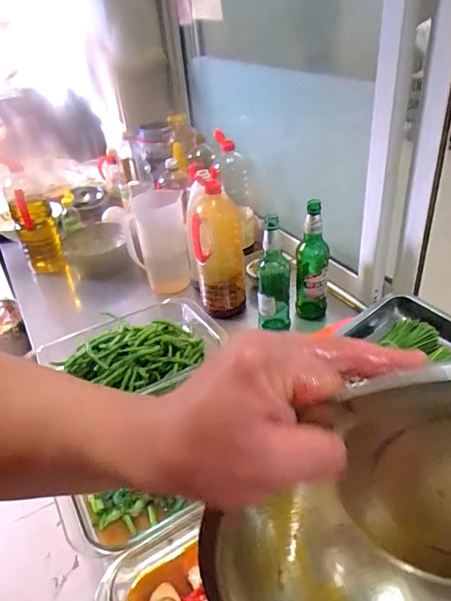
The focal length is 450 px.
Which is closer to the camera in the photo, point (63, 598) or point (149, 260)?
point (149, 260)

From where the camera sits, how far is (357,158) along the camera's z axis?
1635mm

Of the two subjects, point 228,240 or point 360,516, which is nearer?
point 360,516

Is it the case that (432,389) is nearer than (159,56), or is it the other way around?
(432,389)

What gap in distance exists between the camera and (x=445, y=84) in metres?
0.735

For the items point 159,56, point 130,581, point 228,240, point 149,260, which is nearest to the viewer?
point 130,581

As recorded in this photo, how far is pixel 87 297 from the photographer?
1.280 meters

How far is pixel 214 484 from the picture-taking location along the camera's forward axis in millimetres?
220

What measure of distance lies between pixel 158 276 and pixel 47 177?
775 mm

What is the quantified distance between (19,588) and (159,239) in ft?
3.866

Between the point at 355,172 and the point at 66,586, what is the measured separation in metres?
1.690

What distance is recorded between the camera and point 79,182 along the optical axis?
5.265 ft

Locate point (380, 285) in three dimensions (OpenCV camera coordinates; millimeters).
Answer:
(341, -33, 998)

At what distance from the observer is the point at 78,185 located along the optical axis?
162.7 cm

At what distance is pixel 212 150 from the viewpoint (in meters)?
1.276

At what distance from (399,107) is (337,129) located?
76.8 cm

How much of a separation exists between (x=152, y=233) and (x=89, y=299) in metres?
0.320

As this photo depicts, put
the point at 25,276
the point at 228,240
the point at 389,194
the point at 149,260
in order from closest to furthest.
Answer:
the point at 389,194
the point at 228,240
the point at 149,260
the point at 25,276

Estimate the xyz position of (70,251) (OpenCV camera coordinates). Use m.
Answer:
(-0.433, -0.136, 1.273)

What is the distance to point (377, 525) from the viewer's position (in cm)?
43.6

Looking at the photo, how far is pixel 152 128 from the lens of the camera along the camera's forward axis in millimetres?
1351

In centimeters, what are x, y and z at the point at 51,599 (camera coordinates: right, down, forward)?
(-52.4, 90.2, 136.8)

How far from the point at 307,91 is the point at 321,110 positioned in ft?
0.325
